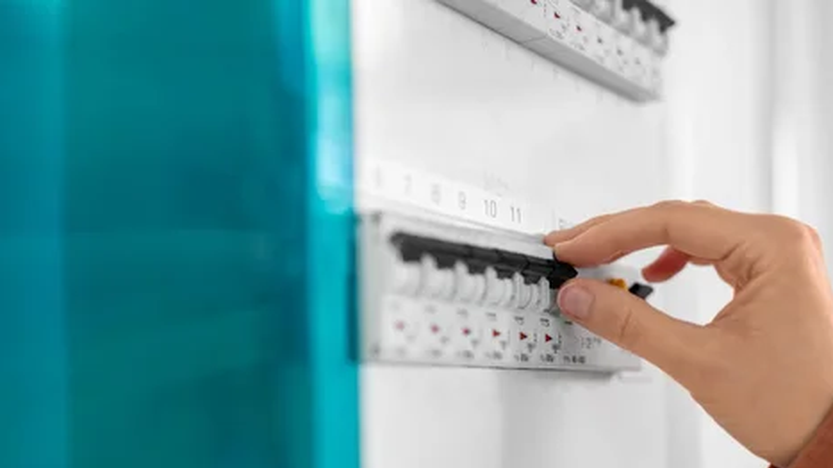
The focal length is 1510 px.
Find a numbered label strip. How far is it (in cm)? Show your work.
Position in the image: (452, 200)
Opposite edges: (357, 177), (571, 224)
Size in pixels = sqrt((571 - 357)**2 + (224 - 177)**2) = 219 px
Physical size ~ 8.3 cm
Depth = focal length * physical size / size in pixels = 1510 * 8.3 / 219 = 57.2 cm
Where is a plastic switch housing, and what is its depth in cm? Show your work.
Position in the image: (473, 299)
Opposite edges: (359, 267), (641, 363)
Size in pixels = sqrt((641 - 359)**2 + (363 - 267)**2) = 298 px
Physical size ~ 10.9 cm
Depth = focal length * physical size / size in pixels = 1510 * 10.9 / 298 = 55.2 cm
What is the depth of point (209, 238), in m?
0.53
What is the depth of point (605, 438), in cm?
65.5
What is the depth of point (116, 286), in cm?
55.5
